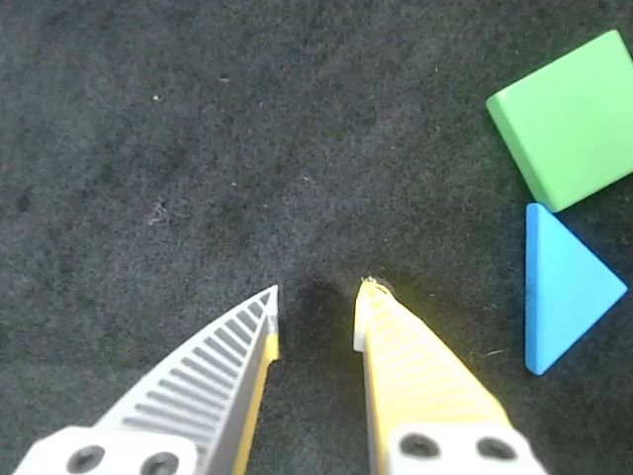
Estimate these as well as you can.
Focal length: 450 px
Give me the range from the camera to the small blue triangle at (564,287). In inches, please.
Approximately 4.7 in.
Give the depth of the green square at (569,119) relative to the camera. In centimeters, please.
Close to 11.5 cm.
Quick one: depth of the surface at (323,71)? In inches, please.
Somewhere near 4.9 in.
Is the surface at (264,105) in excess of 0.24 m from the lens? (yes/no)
no
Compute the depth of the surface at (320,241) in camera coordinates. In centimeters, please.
It's roughly 13.0 cm from the lens.
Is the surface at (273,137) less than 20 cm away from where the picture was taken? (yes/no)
yes
